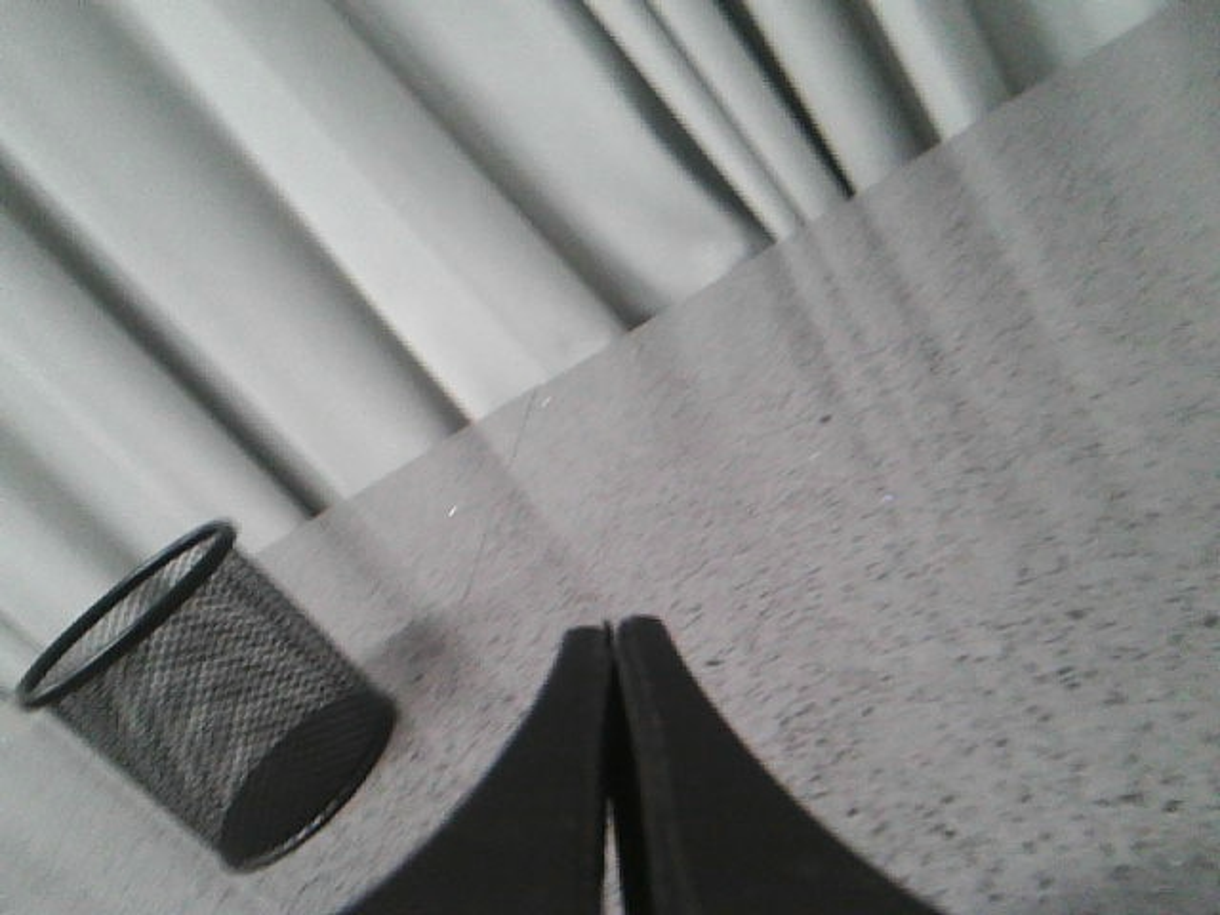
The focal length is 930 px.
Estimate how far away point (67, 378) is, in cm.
65.9
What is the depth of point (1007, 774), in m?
0.188
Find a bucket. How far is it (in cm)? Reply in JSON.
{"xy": [201, 696], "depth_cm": 31.0}
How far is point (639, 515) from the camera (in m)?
0.384
